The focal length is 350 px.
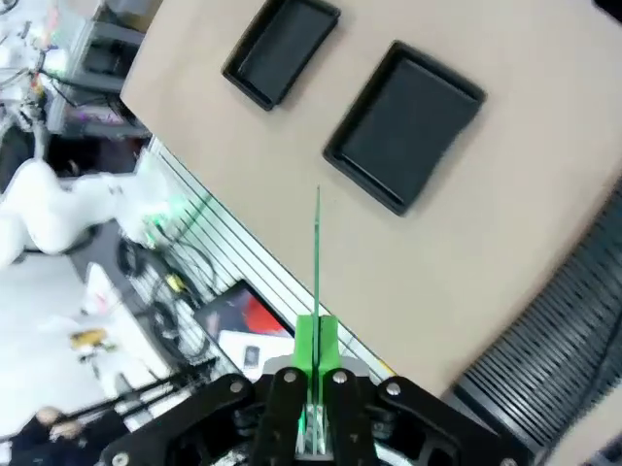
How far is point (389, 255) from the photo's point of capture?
0.463 metres

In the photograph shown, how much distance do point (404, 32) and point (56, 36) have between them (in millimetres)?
2026

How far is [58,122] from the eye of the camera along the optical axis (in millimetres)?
1386

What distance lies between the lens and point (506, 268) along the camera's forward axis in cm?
38.4

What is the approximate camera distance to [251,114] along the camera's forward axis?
54.7 centimetres

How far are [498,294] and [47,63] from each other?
193.7cm

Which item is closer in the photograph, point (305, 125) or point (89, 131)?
point (305, 125)

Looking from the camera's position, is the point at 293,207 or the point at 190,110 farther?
the point at 190,110

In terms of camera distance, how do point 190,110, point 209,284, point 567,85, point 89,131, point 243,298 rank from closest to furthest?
point 567,85 → point 190,110 → point 243,298 → point 209,284 → point 89,131

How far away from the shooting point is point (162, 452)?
0.073 metres

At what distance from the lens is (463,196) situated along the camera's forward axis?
0.403m

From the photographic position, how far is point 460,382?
15.87 inches

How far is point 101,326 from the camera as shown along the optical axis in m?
1.080

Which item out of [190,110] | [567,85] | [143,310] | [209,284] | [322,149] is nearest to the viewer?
[567,85]

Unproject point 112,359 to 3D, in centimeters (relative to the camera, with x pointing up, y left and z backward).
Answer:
(-43.4, 72.9, -109.1)

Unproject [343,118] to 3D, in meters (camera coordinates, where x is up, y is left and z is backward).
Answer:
(0.161, -0.044, -0.434)

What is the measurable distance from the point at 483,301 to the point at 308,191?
0.956 ft

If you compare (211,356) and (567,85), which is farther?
(211,356)

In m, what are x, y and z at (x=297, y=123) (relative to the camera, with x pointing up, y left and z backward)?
(0.180, 0.018, -0.507)

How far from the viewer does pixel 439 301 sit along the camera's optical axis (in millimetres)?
434

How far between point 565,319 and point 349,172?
335mm

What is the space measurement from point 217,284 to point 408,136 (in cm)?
59.3

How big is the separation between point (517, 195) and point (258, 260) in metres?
0.545
